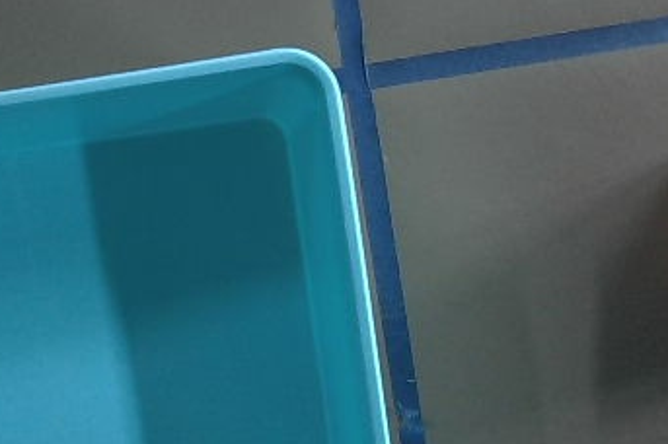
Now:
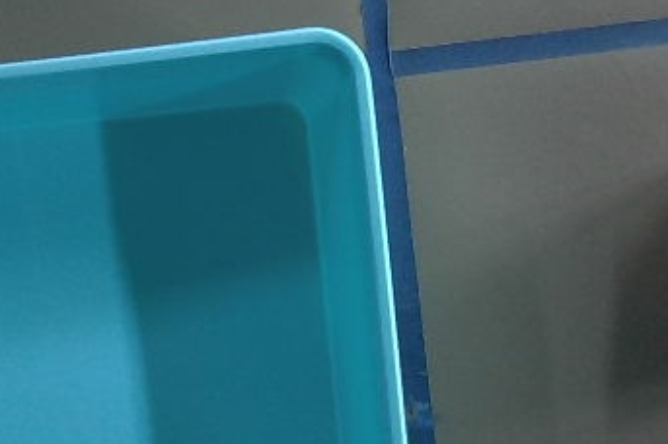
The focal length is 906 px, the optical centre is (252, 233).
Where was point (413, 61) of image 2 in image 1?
[389, 72]
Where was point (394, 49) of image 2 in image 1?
[370, 61]
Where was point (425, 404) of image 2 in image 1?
[414, 411]
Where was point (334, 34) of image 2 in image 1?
[303, 54]
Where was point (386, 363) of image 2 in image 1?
[368, 374]
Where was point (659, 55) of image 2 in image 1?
[632, 58]
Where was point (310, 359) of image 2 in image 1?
[300, 371]
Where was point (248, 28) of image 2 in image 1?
[225, 46]
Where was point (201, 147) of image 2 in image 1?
[184, 165]
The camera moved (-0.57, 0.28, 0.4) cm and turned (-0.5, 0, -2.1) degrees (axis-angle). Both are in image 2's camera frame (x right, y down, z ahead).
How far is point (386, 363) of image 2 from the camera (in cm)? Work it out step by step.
Match in image 1: (368, 374)
Lens distortion: small
Without the rotation = (368, 374) rotated by (0.5, 0, 2.1) degrees = (363, 370)
Disparity in x = 363 − 386 = -23 px
Pixels from centre = 363 − 252 = 111 px
Depth = (focal length × move right − pixels from centre × move ahead) ÷ disparity = (906 × (-0.57) − 111 × 0.4) ÷ (-23) = (-516.42 − 44.4) ÷ (-23) = -560.82 ÷ (-23) = 24.4 cm
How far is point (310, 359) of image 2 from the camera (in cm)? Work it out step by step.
Match in image 1: (300, 371)
Lens distortion: small
Without the rotation = (300, 371) rotated by (0.5, 0, 2.1) degrees = (295, 365)
Disparity in x = 295 − 310 = -15 px
Pixels from centre = 295 − 252 = 43 px
Depth = (focal length × move right − pixels from centre × move ahead) ÷ disparity = (906 × (-0.57) − 43 × 0.4) ÷ (-15) = (-516.42 − 17.2) ÷ (-15) = -533.62 ÷ (-15) = 35.6 cm
